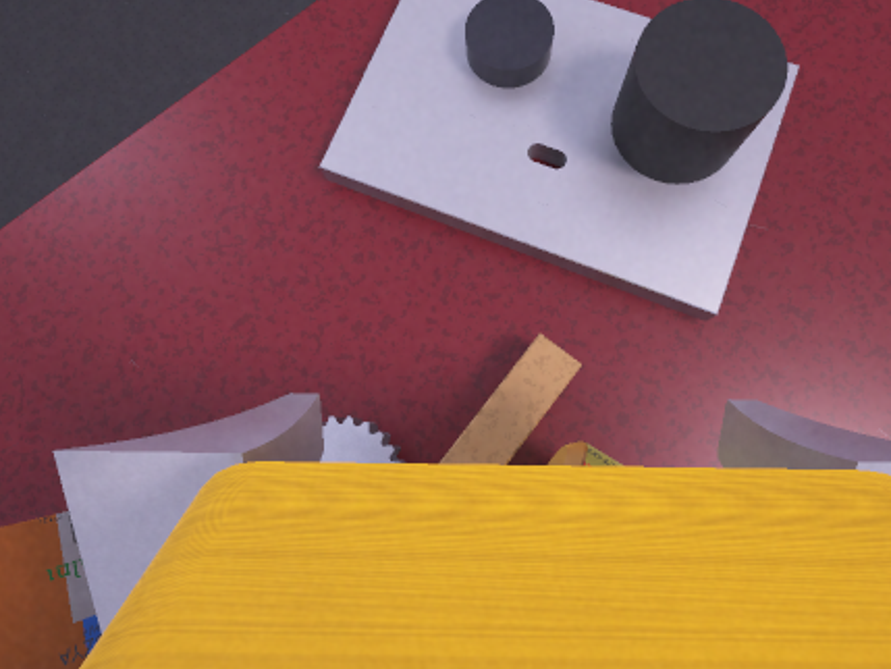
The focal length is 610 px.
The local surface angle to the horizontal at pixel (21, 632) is 61 degrees.
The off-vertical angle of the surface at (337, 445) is 90 degrees.
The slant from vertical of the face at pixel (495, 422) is 90 degrees.
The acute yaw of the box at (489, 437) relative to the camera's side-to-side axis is 51 degrees.
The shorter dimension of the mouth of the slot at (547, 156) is 0.9 centimetres.
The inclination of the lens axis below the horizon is 79 degrees.
